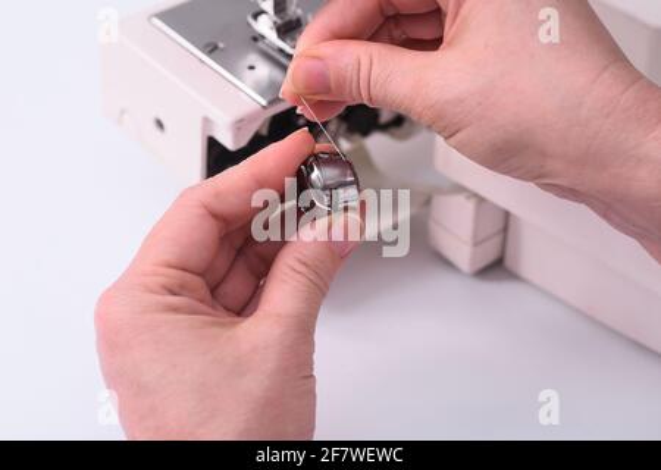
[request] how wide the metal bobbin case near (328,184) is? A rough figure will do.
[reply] It measures about 2 cm.
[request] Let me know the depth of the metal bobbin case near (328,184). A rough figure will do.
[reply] I'd say 55 cm.
